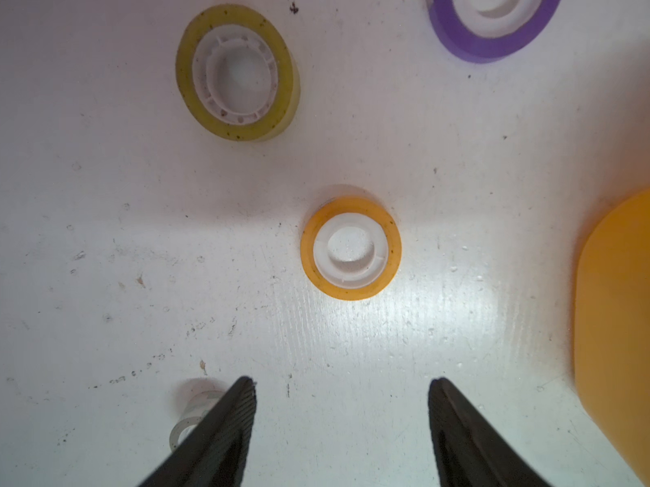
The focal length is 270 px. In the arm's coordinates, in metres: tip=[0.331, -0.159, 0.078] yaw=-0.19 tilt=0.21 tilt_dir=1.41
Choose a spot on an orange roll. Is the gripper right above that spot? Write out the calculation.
Orange roll: at (351, 249)
Going straight down, the gripper lands at: (340, 300)
Offset right in the image ~ 0.006 m
Offset up in the image ~ 0.031 m
Image right, in the arm's axes = (cos(yaw), sin(yaw)) = (cos(-0.19), sin(-0.19)) = (0.982, -0.189)
Image up, in the arm's axes = (-sin(yaw), cos(yaw)) = (0.189, 0.982)
Move = offset right * image right + offset up * image up = 0.006 * (0.982, -0.189) + 0.031 * (0.189, 0.982) = (0.012, 0.029) m
Target = tip + move = (0.331, -0.159) + (0.012, 0.029) = (0.343, -0.130) m
Distance to move = sqrt(0.012**2 + 0.029**2) = 0.031 m
Lined up (within 0.02 m)? 0.031 >= 0.02, so no
